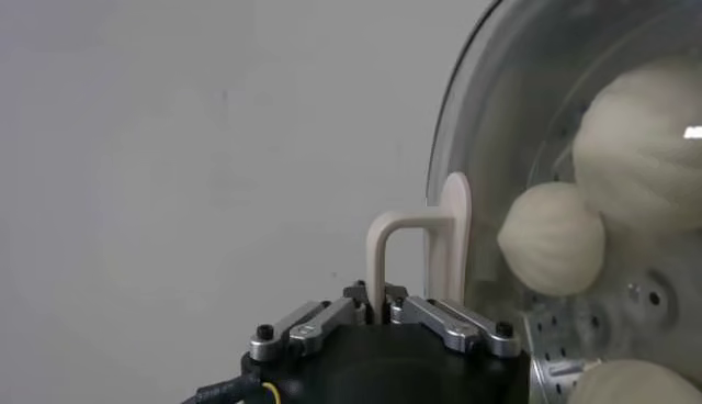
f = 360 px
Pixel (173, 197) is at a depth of 46.5 centimetres.
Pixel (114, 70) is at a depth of 44.4 centimetres.
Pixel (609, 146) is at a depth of 17.6 centimetres.
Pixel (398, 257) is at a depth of 47.8 centimetres.
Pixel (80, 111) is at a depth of 45.1 centimetres.
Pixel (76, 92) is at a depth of 44.9 centimetres.
